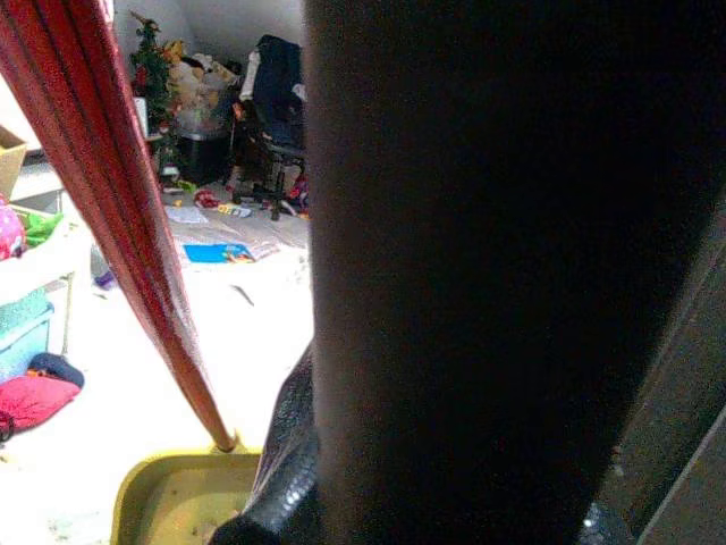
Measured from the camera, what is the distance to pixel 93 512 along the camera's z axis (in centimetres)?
91.1

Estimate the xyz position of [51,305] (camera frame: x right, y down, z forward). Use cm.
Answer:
(-80.5, 10.3, 119.8)

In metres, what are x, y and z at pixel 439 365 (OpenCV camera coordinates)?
(0.012, 0.015, 0.071)

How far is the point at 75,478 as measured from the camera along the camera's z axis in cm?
97.1

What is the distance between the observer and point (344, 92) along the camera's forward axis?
0.07 metres

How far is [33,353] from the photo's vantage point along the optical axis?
1.17 meters

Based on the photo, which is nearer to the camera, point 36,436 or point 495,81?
point 495,81

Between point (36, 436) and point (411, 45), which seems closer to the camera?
point (411, 45)

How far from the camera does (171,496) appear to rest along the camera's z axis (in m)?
0.57

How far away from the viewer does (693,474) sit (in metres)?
0.47

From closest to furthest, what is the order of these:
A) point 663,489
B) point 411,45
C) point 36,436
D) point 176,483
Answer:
point 411,45, point 663,489, point 176,483, point 36,436

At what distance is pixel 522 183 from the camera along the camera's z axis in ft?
0.22

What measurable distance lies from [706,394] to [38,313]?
4.445 ft

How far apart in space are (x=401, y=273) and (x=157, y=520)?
641 millimetres

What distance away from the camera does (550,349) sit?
69 mm

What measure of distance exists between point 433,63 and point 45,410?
130.2 cm

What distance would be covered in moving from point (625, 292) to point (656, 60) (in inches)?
1.26

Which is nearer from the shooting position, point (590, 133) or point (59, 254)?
point (590, 133)

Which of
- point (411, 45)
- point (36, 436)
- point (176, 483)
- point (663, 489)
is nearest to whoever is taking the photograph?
point (411, 45)

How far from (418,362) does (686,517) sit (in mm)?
571

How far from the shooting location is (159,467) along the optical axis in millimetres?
556

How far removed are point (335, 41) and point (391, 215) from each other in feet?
0.09

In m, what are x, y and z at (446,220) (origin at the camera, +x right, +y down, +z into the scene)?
(0.013, -0.007, 0.069)
